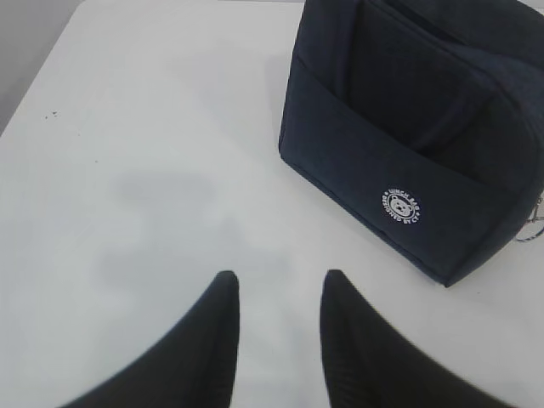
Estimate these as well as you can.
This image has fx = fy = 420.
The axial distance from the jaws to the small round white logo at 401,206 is 20.4 cm.
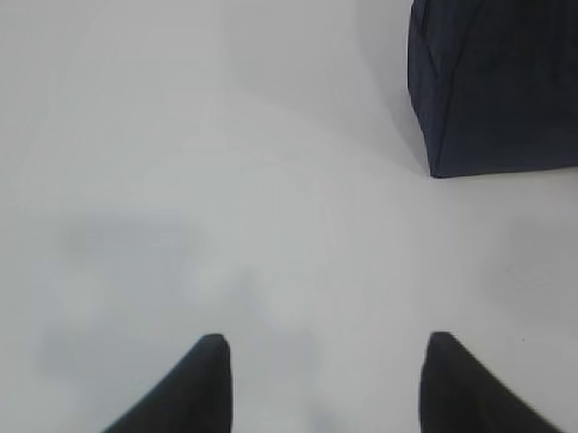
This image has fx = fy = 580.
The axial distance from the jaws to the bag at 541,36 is 19.7 cm.
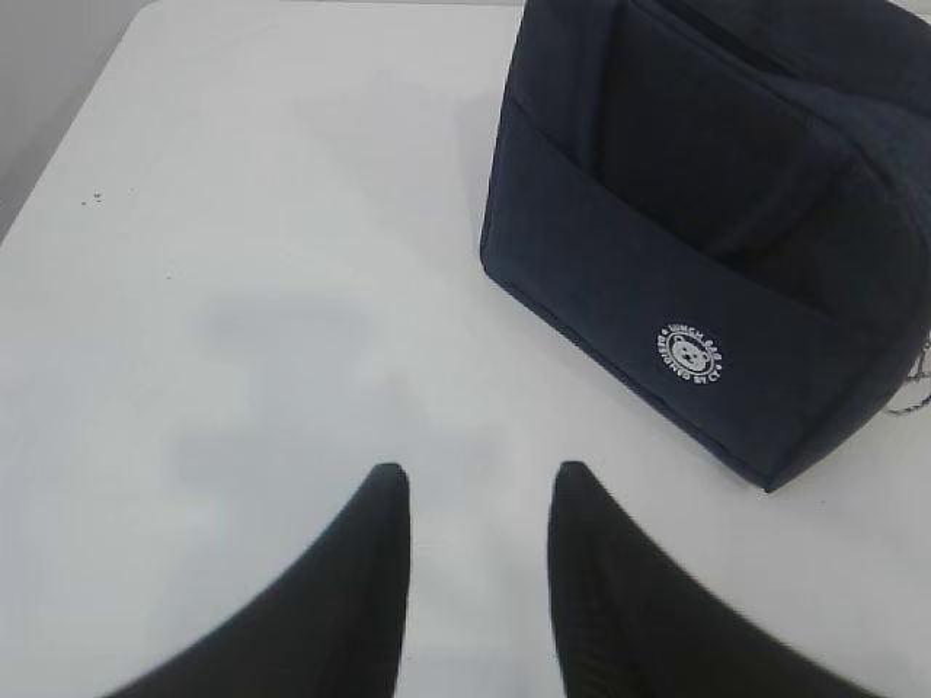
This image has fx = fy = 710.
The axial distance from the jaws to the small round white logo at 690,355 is 20.4 cm.
